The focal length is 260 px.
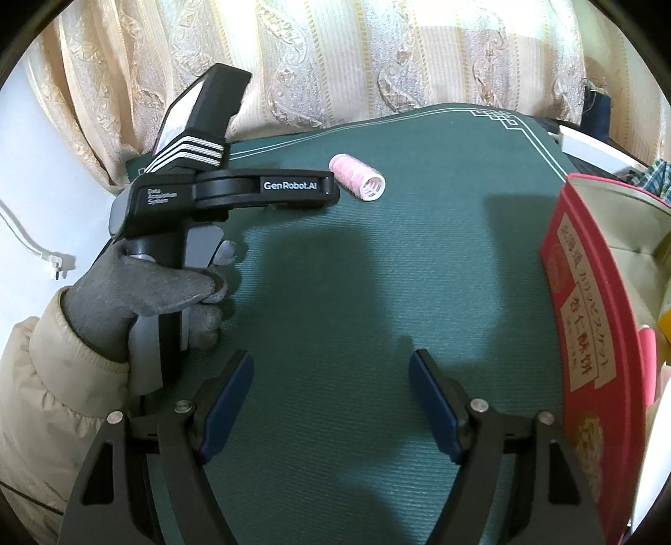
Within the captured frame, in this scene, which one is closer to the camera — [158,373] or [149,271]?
[149,271]

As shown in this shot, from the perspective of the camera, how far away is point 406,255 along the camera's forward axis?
0.550 feet

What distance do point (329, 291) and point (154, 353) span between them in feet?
0.401

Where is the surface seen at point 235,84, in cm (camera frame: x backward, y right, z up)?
(-11.3, -5.8, 12.2)

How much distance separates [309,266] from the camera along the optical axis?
7.46 inches

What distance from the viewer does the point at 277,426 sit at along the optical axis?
12.3 cm

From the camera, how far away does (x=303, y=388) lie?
134 millimetres

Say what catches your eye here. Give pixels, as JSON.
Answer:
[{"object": "red box", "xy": [587, 336]}]

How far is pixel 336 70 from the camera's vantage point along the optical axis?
0.276 m

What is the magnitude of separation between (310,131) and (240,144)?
0.479 feet

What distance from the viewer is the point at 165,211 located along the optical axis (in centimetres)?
10.1

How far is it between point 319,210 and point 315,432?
18.4 cm

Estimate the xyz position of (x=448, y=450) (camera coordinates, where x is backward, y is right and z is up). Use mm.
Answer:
(-63, 37, -52)

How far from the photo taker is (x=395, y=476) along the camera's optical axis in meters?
0.092

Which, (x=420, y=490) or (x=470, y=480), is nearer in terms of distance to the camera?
(x=470, y=480)

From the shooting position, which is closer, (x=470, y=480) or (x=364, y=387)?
(x=470, y=480)

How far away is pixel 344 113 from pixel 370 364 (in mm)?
396

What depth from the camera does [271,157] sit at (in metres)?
0.367
